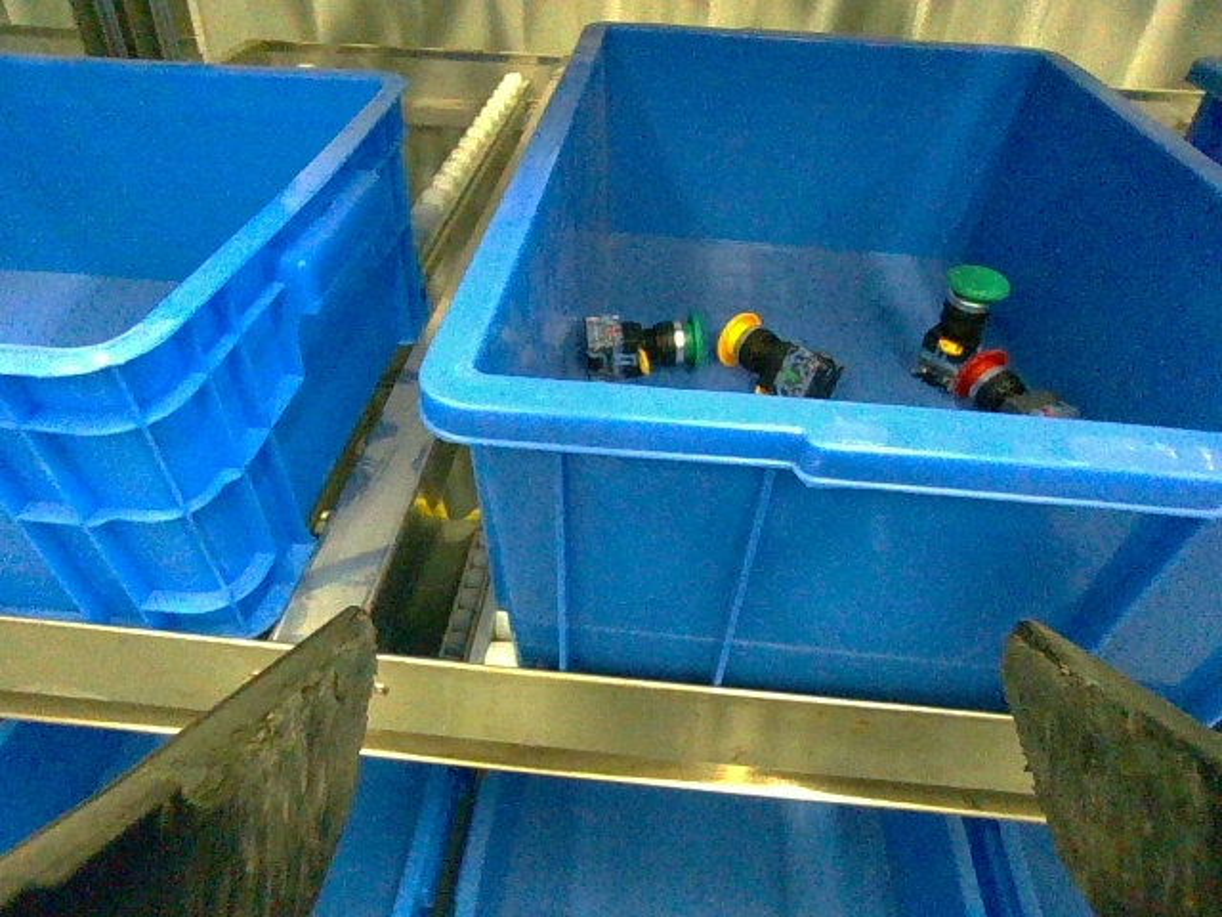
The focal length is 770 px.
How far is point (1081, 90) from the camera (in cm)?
49.3
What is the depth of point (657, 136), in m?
0.625
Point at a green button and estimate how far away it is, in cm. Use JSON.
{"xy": [978, 285], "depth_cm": 48.9}
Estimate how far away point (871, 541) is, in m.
0.258
